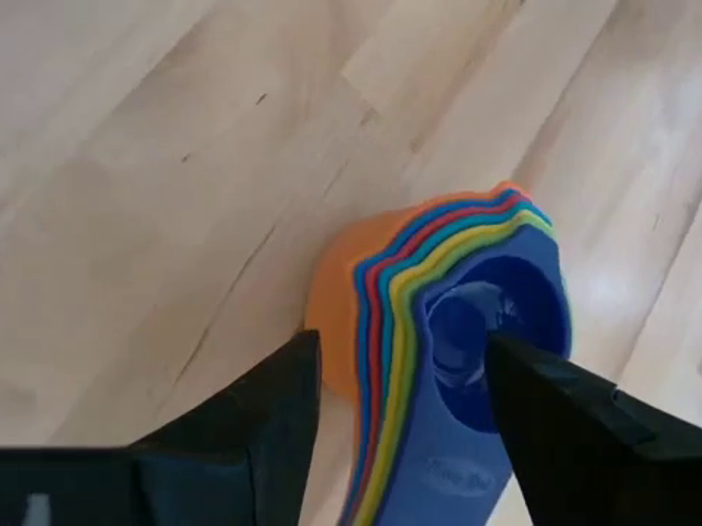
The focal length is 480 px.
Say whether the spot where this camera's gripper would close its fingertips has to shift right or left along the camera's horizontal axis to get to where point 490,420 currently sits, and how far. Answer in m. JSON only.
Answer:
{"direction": "right", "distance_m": 0.024}

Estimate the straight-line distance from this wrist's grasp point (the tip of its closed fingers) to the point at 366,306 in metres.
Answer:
0.019

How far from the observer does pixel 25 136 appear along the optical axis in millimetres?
138

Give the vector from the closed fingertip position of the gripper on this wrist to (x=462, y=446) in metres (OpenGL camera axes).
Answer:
(0.015, -0.028, -0.011)

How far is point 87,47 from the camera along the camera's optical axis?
144 millimetres

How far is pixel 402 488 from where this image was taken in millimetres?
117

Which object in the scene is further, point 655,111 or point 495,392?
point 655,111

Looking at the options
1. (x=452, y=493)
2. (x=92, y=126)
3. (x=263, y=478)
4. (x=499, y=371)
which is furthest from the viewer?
(x=92, y=126)

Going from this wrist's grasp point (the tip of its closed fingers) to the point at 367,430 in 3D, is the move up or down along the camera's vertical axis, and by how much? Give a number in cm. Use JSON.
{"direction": "down", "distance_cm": 2.3}

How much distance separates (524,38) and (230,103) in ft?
0.492

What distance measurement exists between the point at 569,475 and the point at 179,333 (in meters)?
0.127

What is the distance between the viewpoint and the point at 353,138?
0.186 metres

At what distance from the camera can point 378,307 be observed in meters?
0.121

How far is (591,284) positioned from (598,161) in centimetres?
6.7

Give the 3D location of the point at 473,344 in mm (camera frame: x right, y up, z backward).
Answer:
(36, -24, -139)

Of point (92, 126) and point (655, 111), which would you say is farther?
point (655, 111)

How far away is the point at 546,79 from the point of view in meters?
0.234

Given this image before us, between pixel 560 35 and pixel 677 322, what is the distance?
0.194 meters

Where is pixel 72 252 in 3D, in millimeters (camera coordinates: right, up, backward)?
(-84, 3, -144)

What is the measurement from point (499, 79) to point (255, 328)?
0.520 feet

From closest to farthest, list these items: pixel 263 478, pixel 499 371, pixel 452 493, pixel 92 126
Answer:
pixel 263 478, pixel 499 371, pixel 452 493, pixel 92 126

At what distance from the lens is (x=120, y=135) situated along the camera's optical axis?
0.149 m

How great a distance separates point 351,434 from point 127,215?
0.116 meters

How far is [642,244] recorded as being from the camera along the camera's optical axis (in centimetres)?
27.6

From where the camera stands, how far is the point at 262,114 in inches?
6.67

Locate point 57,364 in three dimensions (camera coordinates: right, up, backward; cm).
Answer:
(-8.8, -3.0, -14.4)

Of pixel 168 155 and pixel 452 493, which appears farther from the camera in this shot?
pixel 168 155
